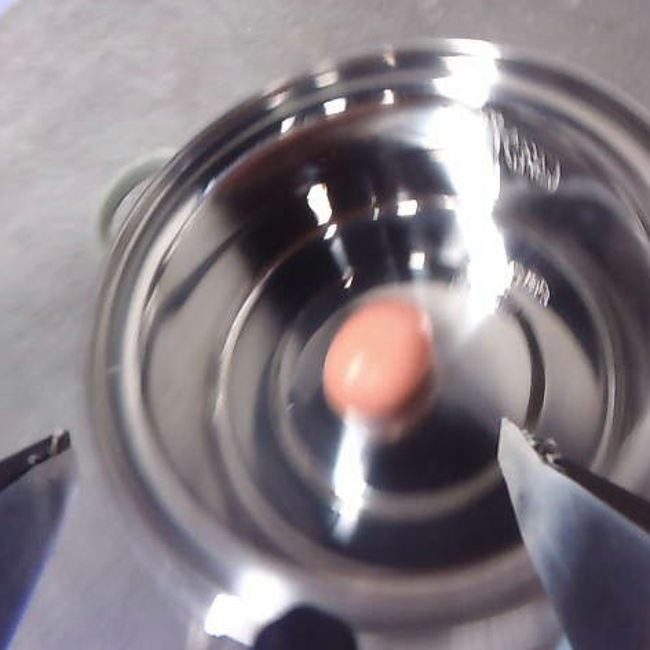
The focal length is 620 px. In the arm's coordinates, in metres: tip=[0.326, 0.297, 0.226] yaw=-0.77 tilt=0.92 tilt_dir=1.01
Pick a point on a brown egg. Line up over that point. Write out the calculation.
Brown egg: pixel (380, 357)
Going straight down, the gripper lands at: (395, 583)
Error right in the picture ≈ 0.010 m, after correcting for the viewing angle (in raw pixels, the point is left of the landing spot)
Error up in the picture ≈ 0.078 m
Picture right, in the arm's axes = (cos(yaw), sin(yaw)) = (cos(-0.77), sin(-0.77)) = (0.718, -0.696)
Picture up, in the arm's axes = (-sin(yaw), cos(yaw)) = (0.696, 0.718)
Move = error right * picture right + error up * picture up = 0.010 * (0.718, -0.696) + 0.078 * (0.696, 0.718) = (0.061, 0.049) m
Target = tip + move = (0.326, 0.297) + (0.061, 0.049) = (0.387, 0.346) m
Length of the move = sqrt(0.061^2 + 0.049^2) = 0.078 m
Already lined up (within 0.02 m)? 0.078 >= 0.02, so no
